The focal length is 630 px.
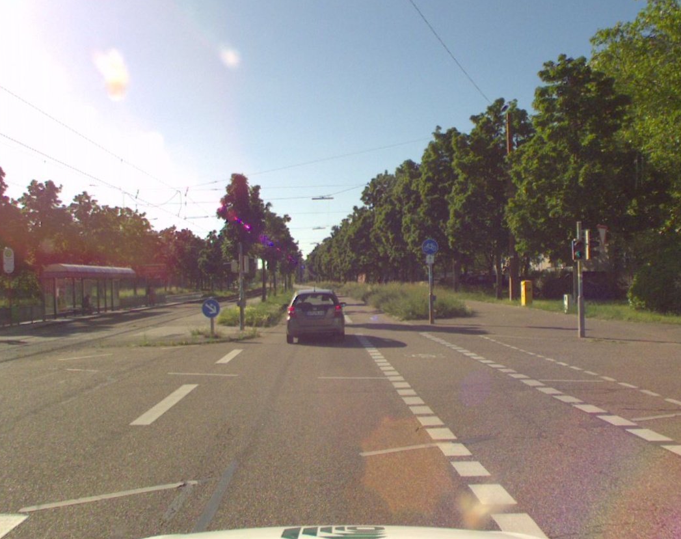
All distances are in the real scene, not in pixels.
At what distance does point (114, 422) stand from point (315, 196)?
40.1m

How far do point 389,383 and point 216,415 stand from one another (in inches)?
126

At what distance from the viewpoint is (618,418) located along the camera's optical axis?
7218 millimetres

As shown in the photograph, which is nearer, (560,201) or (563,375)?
(563,375)

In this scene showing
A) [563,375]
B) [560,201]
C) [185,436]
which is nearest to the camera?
[185,436]

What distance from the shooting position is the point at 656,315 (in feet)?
73.1

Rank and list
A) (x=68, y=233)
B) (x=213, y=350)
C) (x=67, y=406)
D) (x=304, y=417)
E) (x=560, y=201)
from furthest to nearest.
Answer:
1. (x=68, y=233)
2. (x=560, y=201)
3. (x=213, y=350)
4. (x=67, y=406)
5. (x=304, y=417)

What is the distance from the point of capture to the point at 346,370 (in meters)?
11.7

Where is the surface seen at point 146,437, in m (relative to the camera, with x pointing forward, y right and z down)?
(6.63, -2.08, 1.78)

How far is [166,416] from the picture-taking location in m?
7.77

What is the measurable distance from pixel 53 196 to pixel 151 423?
63157mm

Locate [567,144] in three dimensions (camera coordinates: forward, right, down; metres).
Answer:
(26.15, 9.22, -5.01)

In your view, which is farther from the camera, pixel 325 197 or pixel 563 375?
pixel 325 197

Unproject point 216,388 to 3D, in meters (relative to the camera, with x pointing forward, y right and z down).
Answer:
(10.06, -2.01, 1.89)

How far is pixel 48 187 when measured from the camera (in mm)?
64006

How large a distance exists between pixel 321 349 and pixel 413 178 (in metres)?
46.7

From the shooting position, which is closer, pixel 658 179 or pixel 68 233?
pixel 658 179

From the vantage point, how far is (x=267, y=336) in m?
20.1

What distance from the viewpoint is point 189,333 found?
22.1 metres

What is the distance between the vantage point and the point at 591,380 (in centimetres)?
1011

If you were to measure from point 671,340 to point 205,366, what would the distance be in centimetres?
1227

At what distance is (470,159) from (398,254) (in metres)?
33.4

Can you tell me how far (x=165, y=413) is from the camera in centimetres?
799
